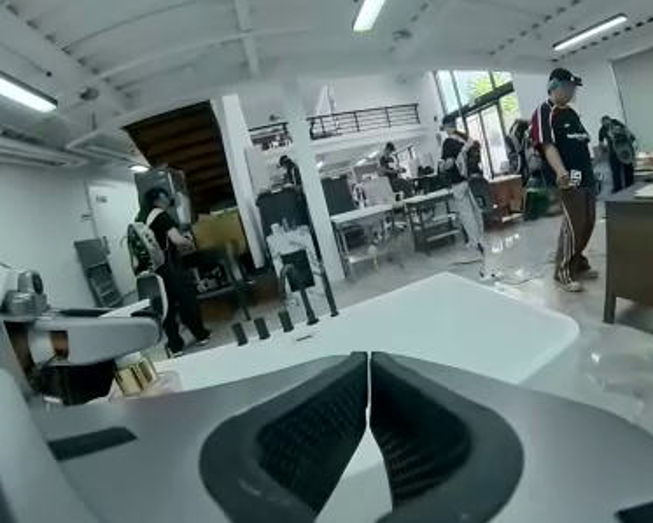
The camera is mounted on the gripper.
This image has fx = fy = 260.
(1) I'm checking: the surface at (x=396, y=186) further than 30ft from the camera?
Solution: no
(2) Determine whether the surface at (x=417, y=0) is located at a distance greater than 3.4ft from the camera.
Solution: yes
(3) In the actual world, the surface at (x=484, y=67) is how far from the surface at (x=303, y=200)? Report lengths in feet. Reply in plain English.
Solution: I get 11.1ft.
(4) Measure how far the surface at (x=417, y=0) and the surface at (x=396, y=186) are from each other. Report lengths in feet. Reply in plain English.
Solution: Around 8.4ft, point to point.
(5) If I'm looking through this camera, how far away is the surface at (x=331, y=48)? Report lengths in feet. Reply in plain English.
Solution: It's 8.2ft away.
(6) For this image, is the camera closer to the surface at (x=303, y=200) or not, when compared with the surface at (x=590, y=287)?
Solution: no
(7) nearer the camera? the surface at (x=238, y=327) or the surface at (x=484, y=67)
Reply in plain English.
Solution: It's the surface at (x=238, y=327).
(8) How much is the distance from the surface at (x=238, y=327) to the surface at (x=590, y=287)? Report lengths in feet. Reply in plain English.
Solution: approx 7.4ft
